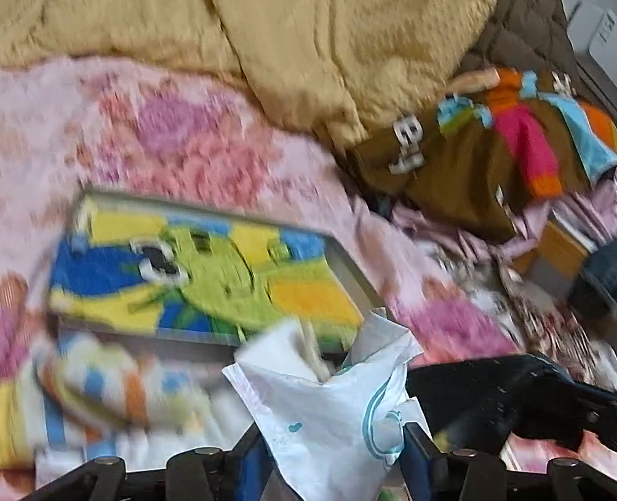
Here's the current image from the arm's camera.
<question>What's the depth of the spot at column 163, row 305 in this frame? Measure in cm.</question>
<answer>About 43.7 cm.</answer>
<question>What's the depth of the spot at column 373, row 438 in this frame? Measure in cm.</question>
<answer>About 12.5 cm.</answer>
<question>What's the depth of the spot at column 603, row 420 in this frame? Measure in cm.</question>
<answer>About 16.1 cm.</answer>
